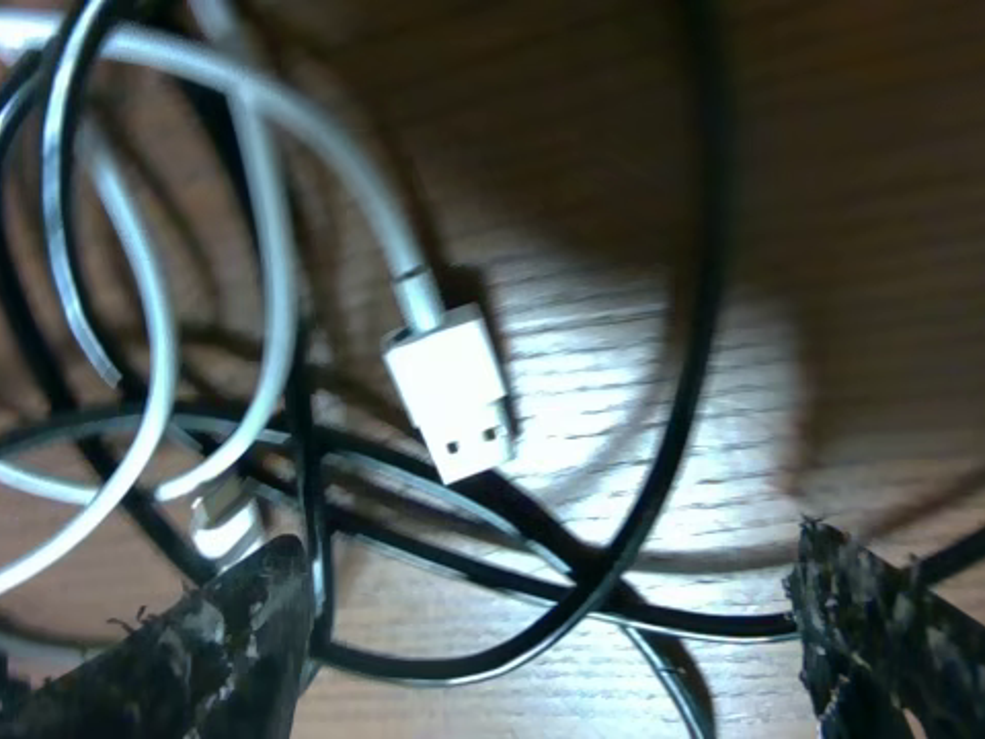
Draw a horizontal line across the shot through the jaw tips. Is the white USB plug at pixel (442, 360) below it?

No.

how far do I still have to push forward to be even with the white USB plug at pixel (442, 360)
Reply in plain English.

The along-axis distance from the fingertips to the white USB plug at pixel (442, 360) works out to 1.9 cm.

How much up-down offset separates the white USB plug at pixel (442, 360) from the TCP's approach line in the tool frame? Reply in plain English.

For the arm to point straight at the white USB plug at pixel (442, 360), its up/down shift in the gripper's own frame is 3.1 cm up.

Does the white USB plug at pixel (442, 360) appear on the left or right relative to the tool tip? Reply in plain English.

To grasp the white USB plug at pixel (442, 360), the jaws have to slide left.

